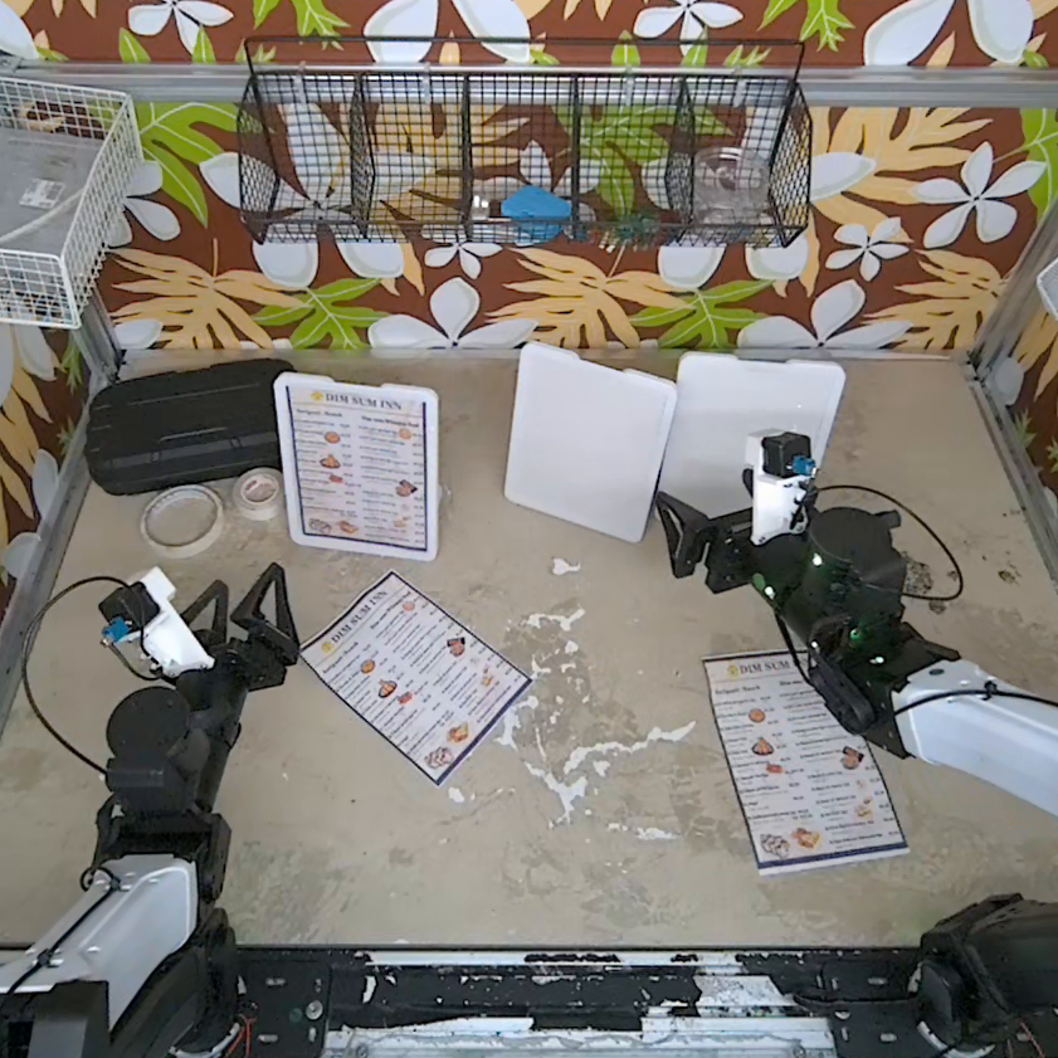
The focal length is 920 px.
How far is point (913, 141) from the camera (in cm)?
102.2
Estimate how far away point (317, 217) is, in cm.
111.4
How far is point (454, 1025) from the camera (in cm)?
75.5
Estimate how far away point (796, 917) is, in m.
0.81
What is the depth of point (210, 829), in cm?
67.6
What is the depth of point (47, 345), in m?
1.14
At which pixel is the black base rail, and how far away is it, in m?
(276, 1005), 0.751 m
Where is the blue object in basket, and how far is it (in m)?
(536, 213), 0.958 m
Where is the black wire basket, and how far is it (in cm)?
(403, 139), 101.1 cm
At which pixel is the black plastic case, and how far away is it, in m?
(150, 430), 1.068 m
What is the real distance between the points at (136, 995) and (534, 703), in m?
0.46
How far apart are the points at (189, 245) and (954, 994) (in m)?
1.06
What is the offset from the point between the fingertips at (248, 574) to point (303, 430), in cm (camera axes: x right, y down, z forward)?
2.3, -13.1, 12.5
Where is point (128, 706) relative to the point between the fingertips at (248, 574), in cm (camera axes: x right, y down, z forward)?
-3.5, 6.8, -18.0
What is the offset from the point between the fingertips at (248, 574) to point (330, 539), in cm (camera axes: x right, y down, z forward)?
3.7, -1.2, 20.0
